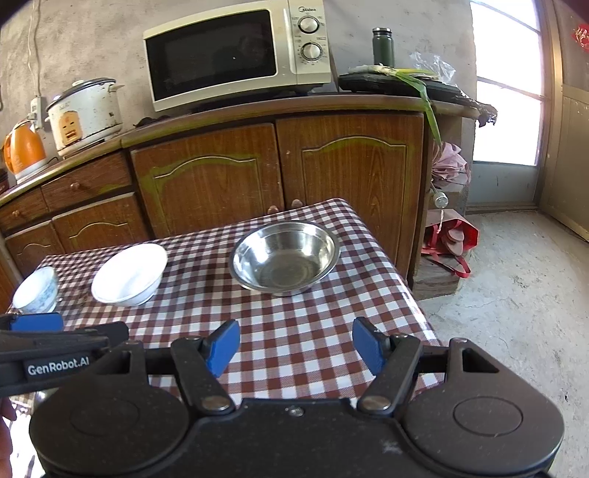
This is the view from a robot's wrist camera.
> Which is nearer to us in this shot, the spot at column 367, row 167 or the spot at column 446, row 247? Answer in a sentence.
The nearer one is the spot at column 367, row 167.
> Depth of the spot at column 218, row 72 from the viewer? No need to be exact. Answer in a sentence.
I'd estimate 0.54 m.
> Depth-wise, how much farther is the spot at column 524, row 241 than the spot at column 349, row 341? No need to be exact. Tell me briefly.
0.83 m, approximately.
